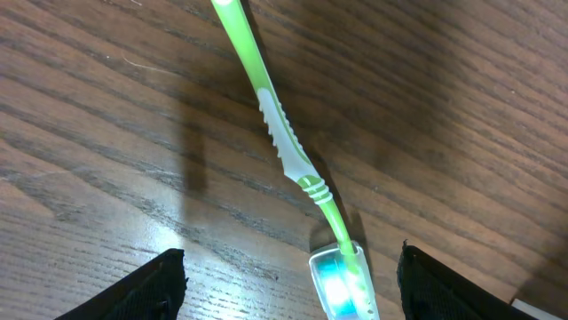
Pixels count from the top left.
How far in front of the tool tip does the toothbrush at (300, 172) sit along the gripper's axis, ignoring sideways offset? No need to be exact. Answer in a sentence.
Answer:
Along the gripper's pointing direction, the toothbrush at (300, 172) lies ahead of the fingertips by 35 mm.
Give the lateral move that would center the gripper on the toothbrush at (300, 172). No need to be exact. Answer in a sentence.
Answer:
The TCP must translate sideways to align with the toothbrush at (300, 172), by 7 mm right.
